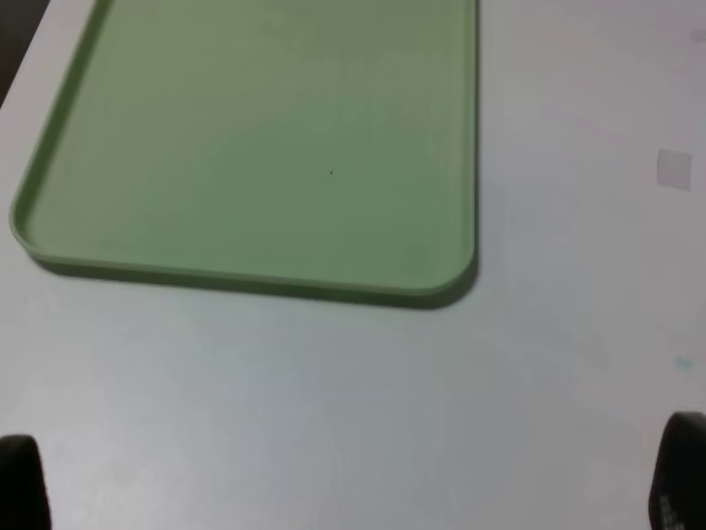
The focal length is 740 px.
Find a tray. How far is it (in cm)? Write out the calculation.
Location: (255, 135)
Opposite edges: (39, 150), (477, 153)
Apparent size = sqrt((477 - 39)**2 + (153 - 150)**2) = 438 px
Real size ~ 26.8 cm
Depth = focal length * real size / apparent size = 740 * 26.8 / 438 = 45.3 cm
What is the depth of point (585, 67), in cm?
50.7
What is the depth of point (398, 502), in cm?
35.2
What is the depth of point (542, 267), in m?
0.422
